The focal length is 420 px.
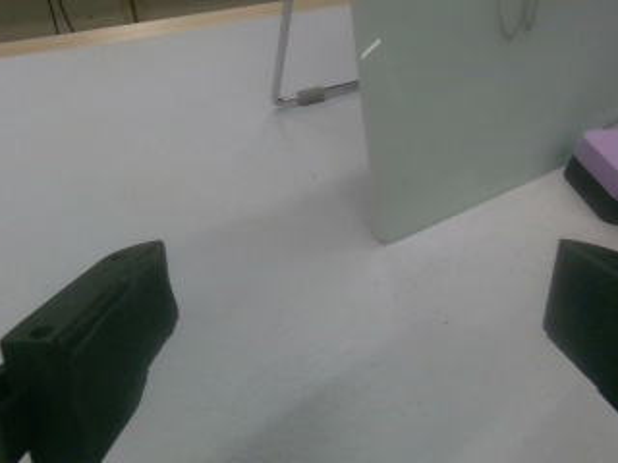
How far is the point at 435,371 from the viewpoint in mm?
156

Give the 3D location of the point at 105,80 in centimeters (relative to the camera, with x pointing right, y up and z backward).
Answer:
(-16.1, 12.0, -33.2)

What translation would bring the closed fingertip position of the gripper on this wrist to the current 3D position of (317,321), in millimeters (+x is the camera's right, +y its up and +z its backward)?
(-8, -29, -58)

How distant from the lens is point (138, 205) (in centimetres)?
22.3

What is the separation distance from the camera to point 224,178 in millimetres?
241

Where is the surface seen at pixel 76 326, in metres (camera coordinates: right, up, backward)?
(-0.035, -0.015, -0.064)

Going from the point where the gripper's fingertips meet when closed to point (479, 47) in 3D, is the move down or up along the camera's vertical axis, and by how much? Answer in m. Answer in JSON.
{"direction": "up", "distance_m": 0.093}

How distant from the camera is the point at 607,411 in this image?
145 millimetres

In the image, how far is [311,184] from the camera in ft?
0.781

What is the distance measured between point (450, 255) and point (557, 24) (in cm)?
13.4

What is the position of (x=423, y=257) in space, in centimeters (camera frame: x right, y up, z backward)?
(5.4, -1.2, -19.7)

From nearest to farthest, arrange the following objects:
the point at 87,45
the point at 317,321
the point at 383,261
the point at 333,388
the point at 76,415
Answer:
1. the point at 76,415
2. the point at 333,388
3. the point at 317,321
4. the point at 383,261
5. the point at 87,45

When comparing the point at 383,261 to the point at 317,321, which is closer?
the point at 317,321

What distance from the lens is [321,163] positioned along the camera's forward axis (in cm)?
25.3

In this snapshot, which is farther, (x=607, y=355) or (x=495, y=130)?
(x=495, y=130)

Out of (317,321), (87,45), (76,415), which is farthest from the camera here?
(87,45)

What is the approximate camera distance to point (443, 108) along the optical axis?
194 mm

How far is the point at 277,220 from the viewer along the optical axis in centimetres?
21.5

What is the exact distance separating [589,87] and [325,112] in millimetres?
165

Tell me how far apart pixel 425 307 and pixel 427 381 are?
33mm

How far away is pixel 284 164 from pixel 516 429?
17.6 cm

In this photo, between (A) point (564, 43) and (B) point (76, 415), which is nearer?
(B) point (76, 415)

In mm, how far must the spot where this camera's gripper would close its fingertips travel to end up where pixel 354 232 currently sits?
97

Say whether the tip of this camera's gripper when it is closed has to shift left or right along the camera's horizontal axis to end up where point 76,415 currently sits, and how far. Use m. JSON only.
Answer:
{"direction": "left", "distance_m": 0.046}

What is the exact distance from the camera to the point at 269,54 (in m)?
0.372

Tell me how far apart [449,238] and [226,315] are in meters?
0.113

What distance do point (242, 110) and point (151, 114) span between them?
6.3cm
